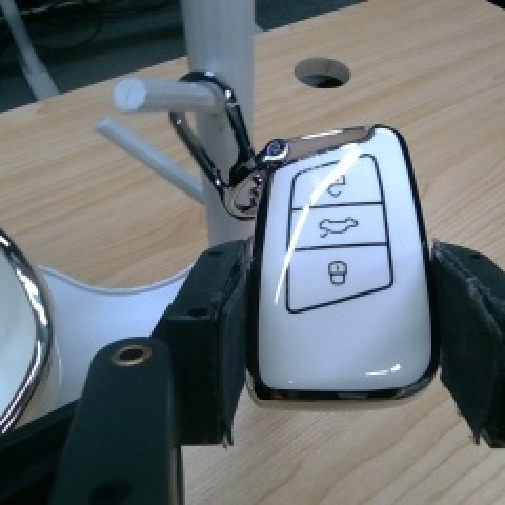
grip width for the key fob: 41 millimeters
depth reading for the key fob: 94 millimeters
